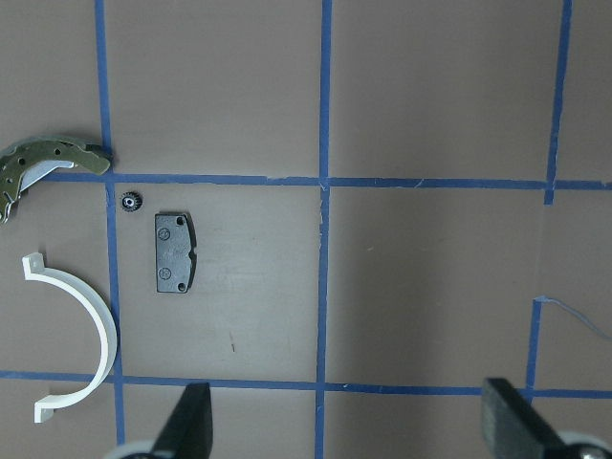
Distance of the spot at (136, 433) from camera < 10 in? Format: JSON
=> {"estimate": false}
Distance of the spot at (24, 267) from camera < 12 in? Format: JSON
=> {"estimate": false}
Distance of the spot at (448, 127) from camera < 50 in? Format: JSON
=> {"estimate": true}
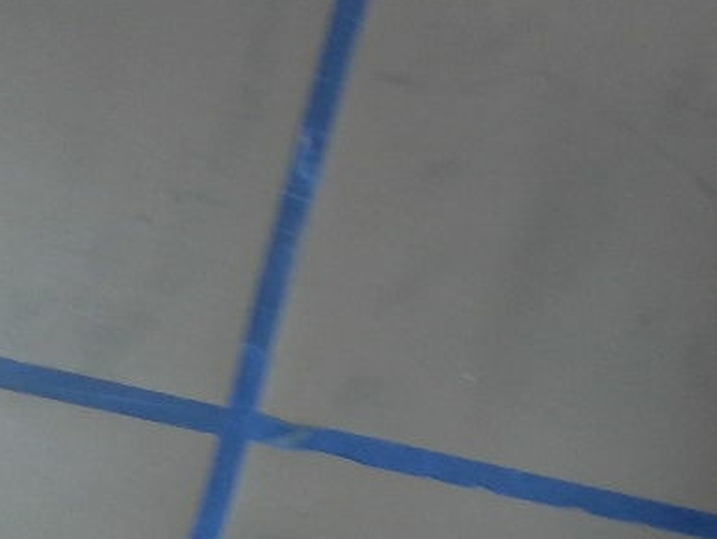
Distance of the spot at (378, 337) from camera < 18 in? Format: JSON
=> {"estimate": true}
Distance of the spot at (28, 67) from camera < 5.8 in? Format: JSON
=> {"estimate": false}
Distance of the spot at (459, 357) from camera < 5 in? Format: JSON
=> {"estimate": false}
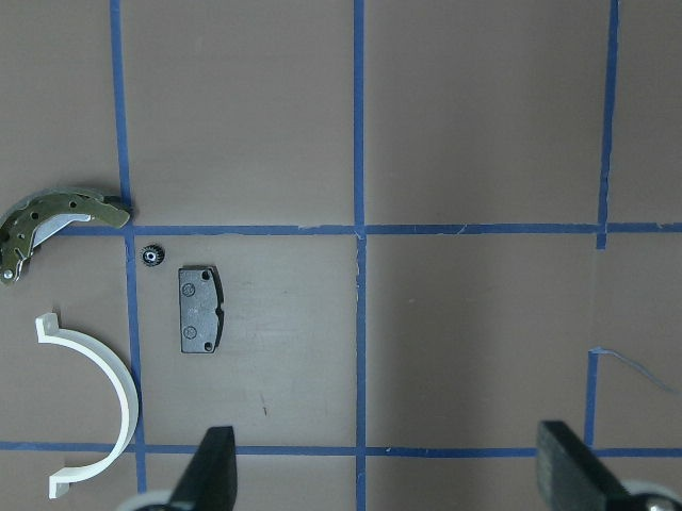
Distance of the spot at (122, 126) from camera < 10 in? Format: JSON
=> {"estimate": false}
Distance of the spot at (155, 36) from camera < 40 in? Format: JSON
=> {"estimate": true}
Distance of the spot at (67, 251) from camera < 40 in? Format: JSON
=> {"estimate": true}
